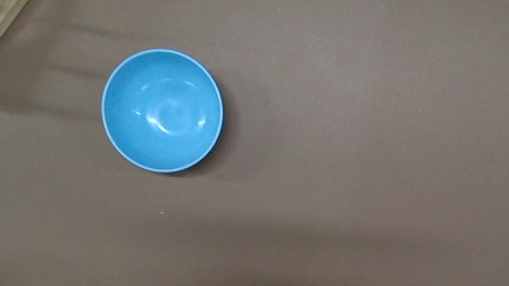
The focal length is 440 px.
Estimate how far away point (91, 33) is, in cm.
52.3
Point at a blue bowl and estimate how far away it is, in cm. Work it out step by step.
Position in the image: (161, 99)
Opposite edges: (163, 49), (163, 171)
Apparent size = 171 - 49 = 122 px
Actual size: about 13.5 cm
Distance = focal length * actual size / apparent size = 440 * 13.5 / 122 = 48.7 cm
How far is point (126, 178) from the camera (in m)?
0.55
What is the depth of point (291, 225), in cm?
55.5
